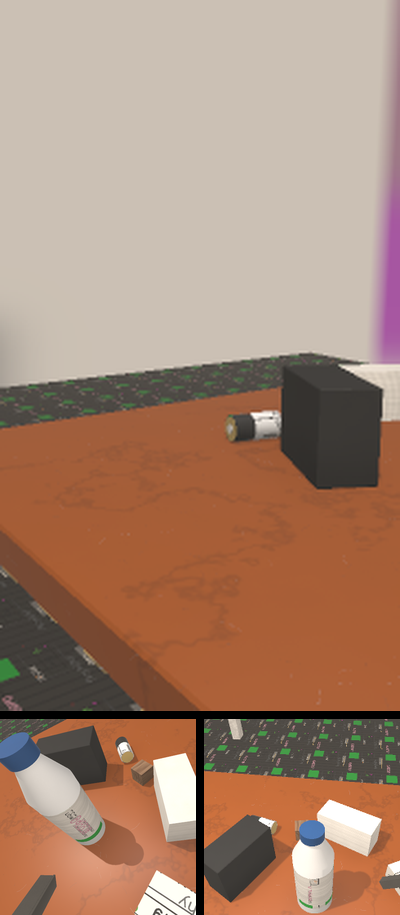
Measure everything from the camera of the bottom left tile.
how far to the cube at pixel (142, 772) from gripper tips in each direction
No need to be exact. 3 cm right, 8 cm up and 16 cm forward in the gripper frame.
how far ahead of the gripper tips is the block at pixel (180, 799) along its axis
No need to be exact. 7 cm forward.
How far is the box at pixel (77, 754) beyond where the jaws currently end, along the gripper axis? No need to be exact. 16 cm ahead.
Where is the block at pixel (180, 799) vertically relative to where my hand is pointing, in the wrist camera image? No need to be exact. 5 cm up in the wrist view.
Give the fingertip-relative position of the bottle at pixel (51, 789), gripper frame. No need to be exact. Head 7 cm left, 6 cm up and 4 cm forward.
